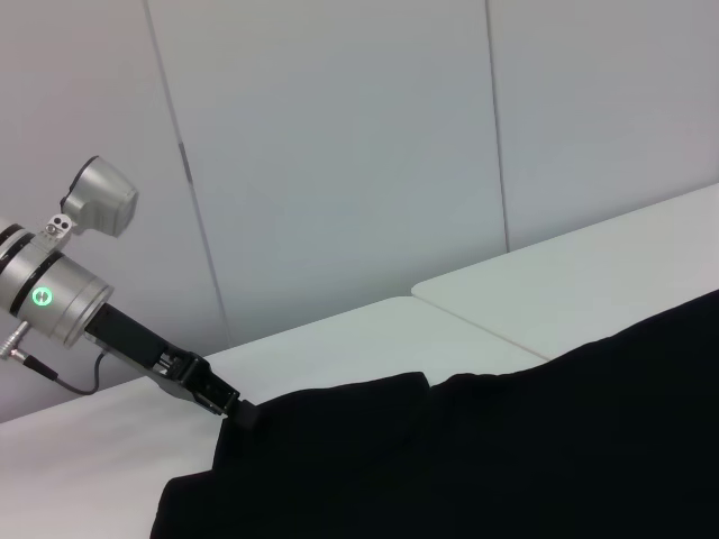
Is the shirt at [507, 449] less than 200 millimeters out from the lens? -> Nope
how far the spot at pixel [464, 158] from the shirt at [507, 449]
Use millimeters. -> 495 millimeters
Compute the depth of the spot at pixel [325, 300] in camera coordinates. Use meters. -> 0.878 meters
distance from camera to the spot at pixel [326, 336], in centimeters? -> 74.9 centimeters
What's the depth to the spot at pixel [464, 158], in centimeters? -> 89.2 centimeters
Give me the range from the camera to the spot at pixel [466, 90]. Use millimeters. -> 865 millimeters
